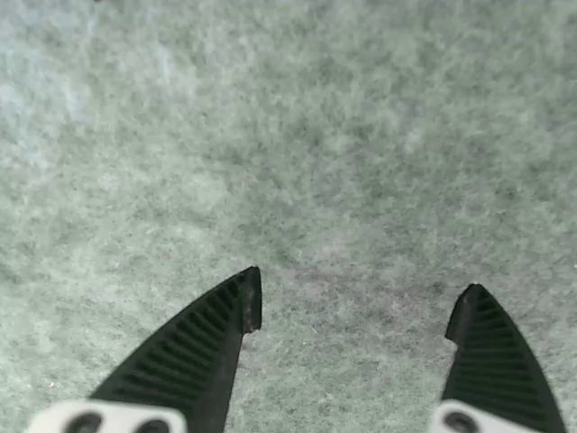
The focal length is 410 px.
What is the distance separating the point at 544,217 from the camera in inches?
4.60

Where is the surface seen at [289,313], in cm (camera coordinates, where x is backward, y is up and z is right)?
(-13.5, -3.2, -0.2)

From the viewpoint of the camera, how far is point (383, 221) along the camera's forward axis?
0.118 metres

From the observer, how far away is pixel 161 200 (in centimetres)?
11.7

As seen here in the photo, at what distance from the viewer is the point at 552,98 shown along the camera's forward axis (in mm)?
102

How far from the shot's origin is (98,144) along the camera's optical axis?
110 millimetres

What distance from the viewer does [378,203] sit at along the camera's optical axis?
0.380ft

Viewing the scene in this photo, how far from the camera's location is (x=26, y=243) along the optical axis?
12.4cm

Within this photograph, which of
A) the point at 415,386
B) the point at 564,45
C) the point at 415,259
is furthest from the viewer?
the point at 415,386

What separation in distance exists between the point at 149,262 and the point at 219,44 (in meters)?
0.068

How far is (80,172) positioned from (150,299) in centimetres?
4.6

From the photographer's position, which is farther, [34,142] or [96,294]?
[96,294]

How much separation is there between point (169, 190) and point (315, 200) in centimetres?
4.2

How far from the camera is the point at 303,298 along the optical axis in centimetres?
13.2

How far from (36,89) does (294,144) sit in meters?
0.067

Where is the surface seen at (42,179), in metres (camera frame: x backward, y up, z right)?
(-0.114, 0.011, -0.071)

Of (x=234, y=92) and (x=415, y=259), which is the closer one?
(x=234, y=92)

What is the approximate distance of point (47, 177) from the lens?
4.49 inches

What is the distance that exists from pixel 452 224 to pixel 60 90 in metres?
0.111

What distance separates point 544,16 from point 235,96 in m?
0.075

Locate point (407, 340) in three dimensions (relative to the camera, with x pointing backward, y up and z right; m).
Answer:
(-0.139, -0.042, 0.037)

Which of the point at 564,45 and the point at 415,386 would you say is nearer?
the point at 564,45

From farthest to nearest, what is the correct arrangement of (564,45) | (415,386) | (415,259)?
(415,386) > (415,259) > (564,45)
